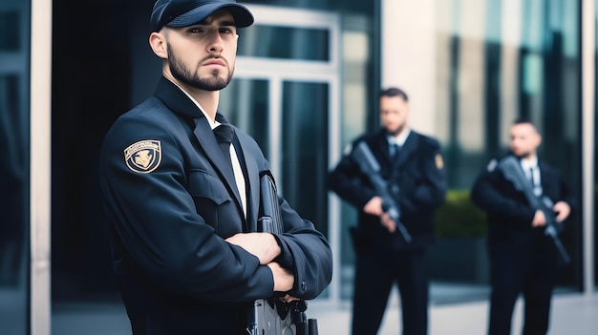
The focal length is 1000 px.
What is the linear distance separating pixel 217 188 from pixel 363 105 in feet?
24.5

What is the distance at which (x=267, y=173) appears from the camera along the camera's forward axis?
256cm

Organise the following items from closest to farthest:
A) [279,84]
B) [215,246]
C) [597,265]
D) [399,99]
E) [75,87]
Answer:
1. [215,246]
2. [399,99]
3. [75,87]
4. [279,84]
5. [597,265]

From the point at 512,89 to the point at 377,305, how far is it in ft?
18.2

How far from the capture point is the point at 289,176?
943 centimetres

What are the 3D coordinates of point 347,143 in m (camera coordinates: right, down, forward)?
(0.47, -0.23, 9.70)

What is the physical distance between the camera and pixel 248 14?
2.40 meters

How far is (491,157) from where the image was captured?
1082cm

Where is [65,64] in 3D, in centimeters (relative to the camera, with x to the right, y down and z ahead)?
(-177, -78, 754)

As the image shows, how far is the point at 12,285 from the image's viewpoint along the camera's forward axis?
21.6 ft

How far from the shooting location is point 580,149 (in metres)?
11.6

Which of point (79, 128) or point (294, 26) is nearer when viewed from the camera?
point (79, 128)

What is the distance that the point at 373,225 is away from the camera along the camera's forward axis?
6.16m

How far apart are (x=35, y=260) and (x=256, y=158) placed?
175 inches

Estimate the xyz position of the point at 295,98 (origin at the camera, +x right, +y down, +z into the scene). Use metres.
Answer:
(-0.03, -0.65, 9.46)

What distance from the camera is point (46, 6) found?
660 cm

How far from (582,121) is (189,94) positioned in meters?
9.88

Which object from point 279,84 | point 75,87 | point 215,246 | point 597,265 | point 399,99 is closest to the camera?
point 215,246

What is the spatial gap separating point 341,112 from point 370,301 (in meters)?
3.81

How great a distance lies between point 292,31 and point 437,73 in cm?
170

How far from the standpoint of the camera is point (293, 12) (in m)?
9.39

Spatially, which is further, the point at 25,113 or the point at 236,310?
the point at 25,113
